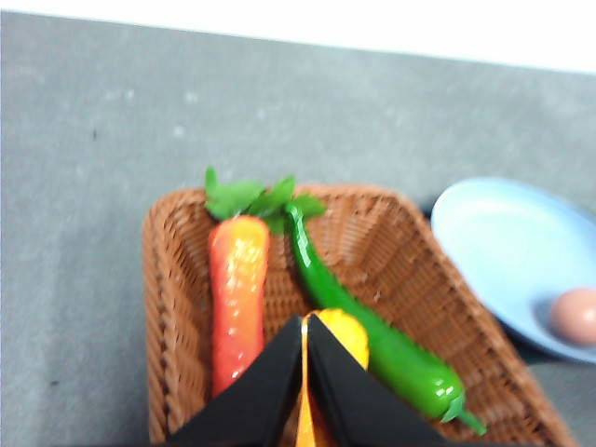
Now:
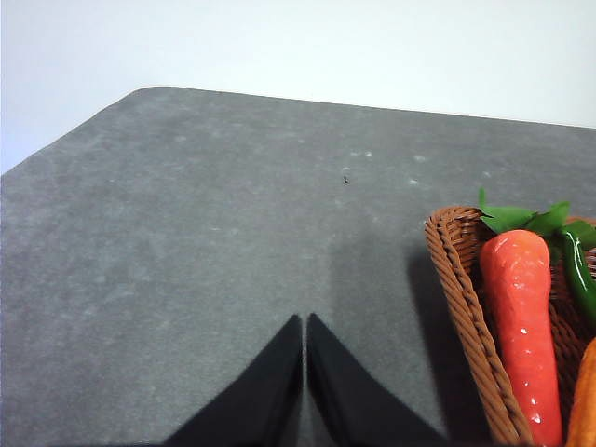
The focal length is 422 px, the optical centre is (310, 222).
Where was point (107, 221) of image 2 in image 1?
out of view
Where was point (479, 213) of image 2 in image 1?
[205, 197]
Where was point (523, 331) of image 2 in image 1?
[231, 332]
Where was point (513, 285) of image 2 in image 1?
[225, 283]
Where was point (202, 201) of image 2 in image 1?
out of view
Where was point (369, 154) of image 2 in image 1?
[130, 95]
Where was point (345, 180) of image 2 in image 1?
[95, 135]
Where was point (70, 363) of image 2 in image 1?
out of view
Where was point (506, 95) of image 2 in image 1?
[288, 14]
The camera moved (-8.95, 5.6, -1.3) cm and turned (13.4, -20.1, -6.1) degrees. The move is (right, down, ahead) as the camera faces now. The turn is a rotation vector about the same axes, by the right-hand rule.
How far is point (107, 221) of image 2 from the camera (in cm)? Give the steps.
In image 1: out of view, so can't triangulate
Depth ≈ 37.2 cm
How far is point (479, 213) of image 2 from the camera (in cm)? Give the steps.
In image 1: (205, 197)
Lens distortion: small
With the camera's turn undone = (205, 197) rotated by (-13.4, 20.1, 6.1) degrees = (353, 294)
Parallax in x = 353 − 479 = -126 px
Pixels from centre = 353 − 310 = 43 px
Depth = (focal length × move right − pixels from centre × move ahead) ÷ parallax = (422 × (-8.95) − 43 × (-1.3)) ÷ (-126) = (-3776.9 − (-55.9)) ÷ (-126) = -3721 ÷ (-126) = 29.5 cm
